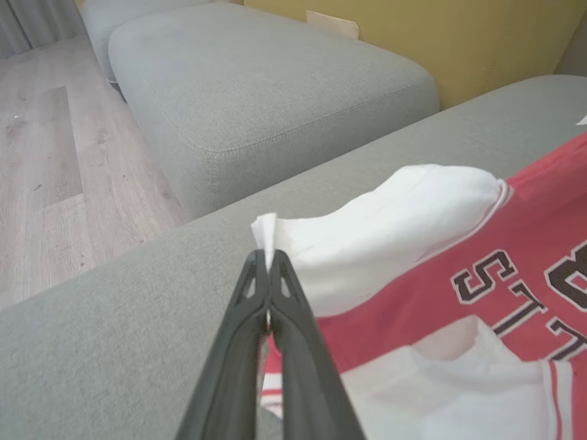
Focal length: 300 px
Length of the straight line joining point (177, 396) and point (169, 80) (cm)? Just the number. 66.3
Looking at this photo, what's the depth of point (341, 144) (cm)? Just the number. 55.9
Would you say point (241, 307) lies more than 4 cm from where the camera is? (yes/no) yes
